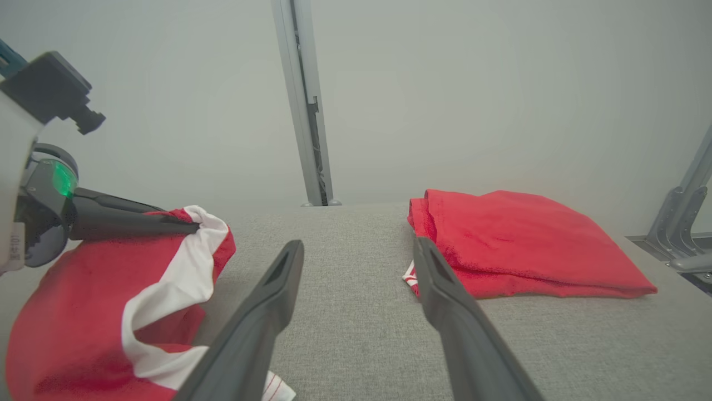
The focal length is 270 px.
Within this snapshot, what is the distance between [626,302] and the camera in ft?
0.747

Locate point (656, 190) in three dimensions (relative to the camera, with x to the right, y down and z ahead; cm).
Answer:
(84.3, -9.0, 72.9)

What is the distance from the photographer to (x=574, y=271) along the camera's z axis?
239 mm

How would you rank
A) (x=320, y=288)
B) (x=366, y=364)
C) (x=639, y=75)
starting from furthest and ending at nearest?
(x=639, y=75) > (x=320, y=288) > (x=366, y=364)

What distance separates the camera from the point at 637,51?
565 millimetres

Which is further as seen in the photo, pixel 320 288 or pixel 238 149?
pixel 238 149

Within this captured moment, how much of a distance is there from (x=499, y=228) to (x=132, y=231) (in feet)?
1.047

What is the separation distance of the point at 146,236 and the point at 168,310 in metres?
0.066

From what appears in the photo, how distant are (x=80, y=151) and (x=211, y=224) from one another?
0.771m

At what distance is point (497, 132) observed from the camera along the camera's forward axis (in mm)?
661

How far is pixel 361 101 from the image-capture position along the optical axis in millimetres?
633

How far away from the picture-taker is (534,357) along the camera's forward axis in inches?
7.49

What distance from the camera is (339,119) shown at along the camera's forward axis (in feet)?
2.147

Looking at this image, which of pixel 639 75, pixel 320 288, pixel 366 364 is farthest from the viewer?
pixel 639 75

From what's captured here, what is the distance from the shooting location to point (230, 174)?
28.21 inches

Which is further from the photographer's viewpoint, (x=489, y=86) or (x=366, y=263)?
(x=489, y=86)

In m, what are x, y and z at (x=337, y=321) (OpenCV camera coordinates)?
(-0.015, 0.080, 0.225)

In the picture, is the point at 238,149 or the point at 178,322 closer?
the point at 178,322

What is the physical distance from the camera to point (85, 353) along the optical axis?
5.41 inches

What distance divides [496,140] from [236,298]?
0.677 m

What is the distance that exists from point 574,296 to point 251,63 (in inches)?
27.15

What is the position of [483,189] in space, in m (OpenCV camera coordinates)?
(0.340, -0.091, 0.731)

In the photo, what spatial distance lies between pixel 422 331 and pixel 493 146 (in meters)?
0.613
